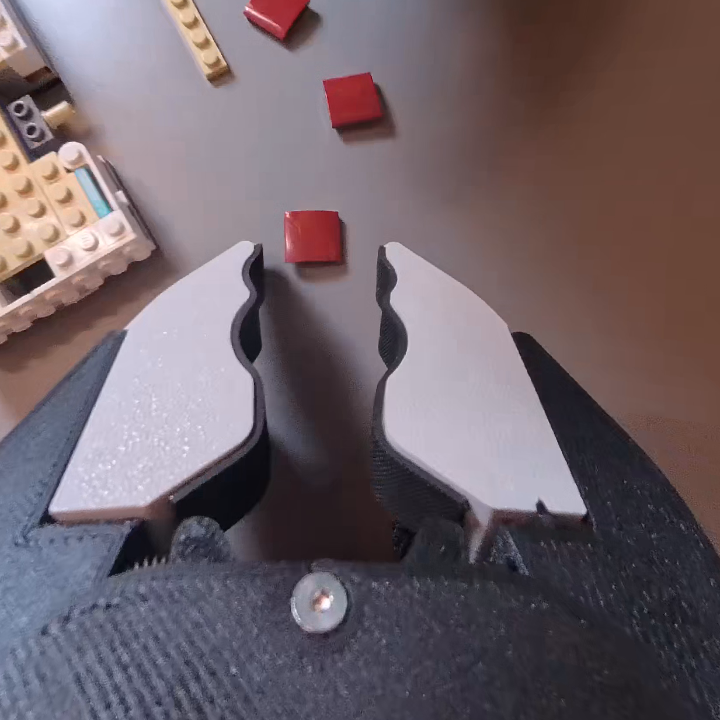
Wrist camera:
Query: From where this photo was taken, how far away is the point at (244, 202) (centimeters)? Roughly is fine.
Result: 14 cm.
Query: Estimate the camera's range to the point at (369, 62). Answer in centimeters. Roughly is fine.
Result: 14 cm.
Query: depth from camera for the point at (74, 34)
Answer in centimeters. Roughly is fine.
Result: 13 cm.
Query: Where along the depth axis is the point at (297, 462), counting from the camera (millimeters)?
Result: 149 mm.
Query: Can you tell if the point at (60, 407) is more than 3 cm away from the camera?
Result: Yes.
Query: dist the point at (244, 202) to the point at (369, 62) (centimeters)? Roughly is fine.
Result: 6 cm.
